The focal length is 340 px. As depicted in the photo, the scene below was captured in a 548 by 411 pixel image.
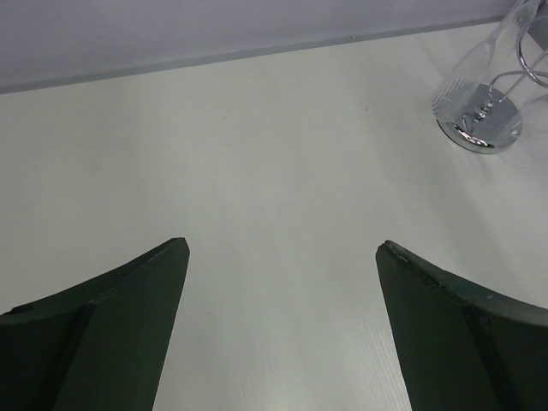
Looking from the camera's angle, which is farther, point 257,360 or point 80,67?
point 80,67

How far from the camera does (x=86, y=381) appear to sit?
0.076 meters

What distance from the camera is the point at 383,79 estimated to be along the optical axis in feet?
2.020

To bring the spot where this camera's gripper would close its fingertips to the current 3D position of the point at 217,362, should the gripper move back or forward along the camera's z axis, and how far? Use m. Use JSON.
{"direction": "forward", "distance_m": 0.243}

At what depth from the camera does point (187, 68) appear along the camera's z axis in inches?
23.17

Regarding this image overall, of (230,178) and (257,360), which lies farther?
(230,178)

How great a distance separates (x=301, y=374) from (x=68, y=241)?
34.4 cm

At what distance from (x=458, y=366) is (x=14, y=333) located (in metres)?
0.093

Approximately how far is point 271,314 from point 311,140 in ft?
0.911

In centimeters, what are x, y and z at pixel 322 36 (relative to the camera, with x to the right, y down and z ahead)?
(8.7, -33.7, 65.9)

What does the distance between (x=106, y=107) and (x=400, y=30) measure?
0.594m

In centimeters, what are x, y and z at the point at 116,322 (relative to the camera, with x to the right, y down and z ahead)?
(-4.3, 3.1, 8.8)

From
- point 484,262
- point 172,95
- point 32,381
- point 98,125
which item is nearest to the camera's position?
point 32,381

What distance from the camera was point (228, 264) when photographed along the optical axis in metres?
0.444

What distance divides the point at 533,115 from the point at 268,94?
49.0 centimetres

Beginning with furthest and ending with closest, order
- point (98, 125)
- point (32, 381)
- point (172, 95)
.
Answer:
point (172, 95)
point (98, 125)
point (32, 381)

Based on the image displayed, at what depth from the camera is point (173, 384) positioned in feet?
1.240

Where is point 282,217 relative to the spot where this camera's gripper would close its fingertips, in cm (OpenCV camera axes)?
(0.6, -0.2, 33.0)

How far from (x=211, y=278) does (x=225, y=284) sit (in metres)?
0.021

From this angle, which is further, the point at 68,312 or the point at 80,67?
the point at 80,67

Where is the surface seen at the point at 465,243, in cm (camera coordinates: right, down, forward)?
(27.4, 5.5, 48.6)

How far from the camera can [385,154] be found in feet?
1.781

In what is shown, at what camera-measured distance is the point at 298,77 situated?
1.969 ft

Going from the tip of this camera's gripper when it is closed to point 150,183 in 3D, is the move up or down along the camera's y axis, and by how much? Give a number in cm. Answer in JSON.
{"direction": "up", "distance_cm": 5.2}

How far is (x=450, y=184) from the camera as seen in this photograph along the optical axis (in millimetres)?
528

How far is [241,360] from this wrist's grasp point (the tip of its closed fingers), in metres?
0.299

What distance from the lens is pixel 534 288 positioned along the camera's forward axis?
0.466 meters
